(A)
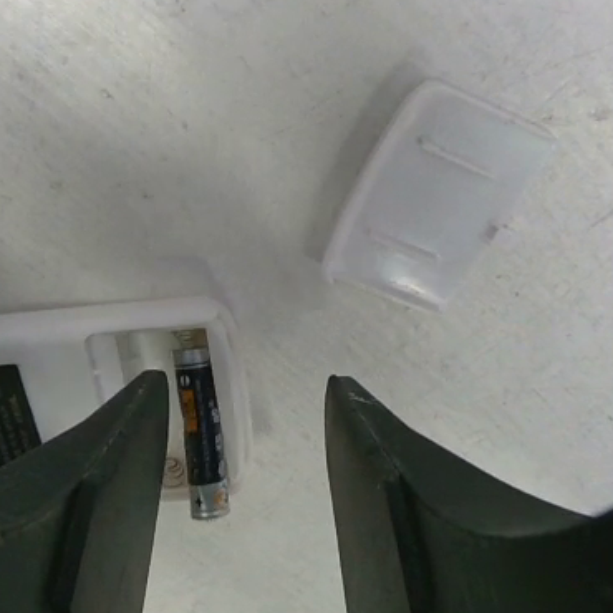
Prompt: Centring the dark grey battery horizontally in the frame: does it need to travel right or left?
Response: right

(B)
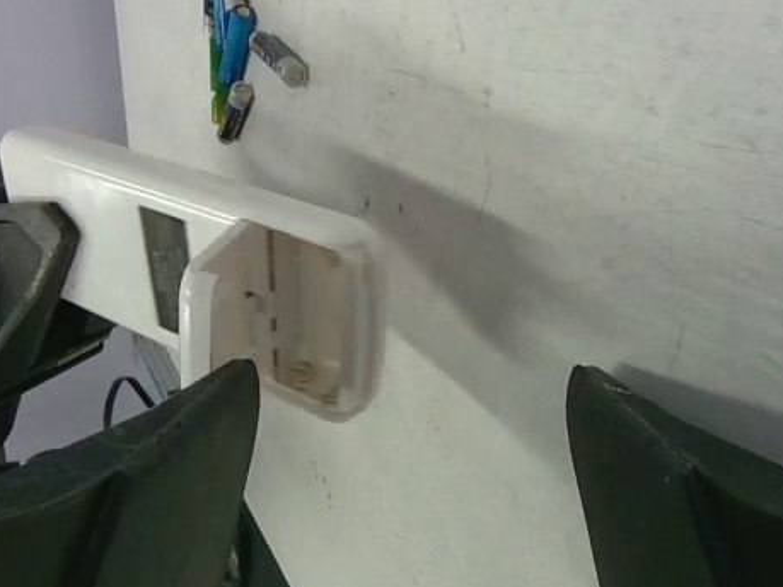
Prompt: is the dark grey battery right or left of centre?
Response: left

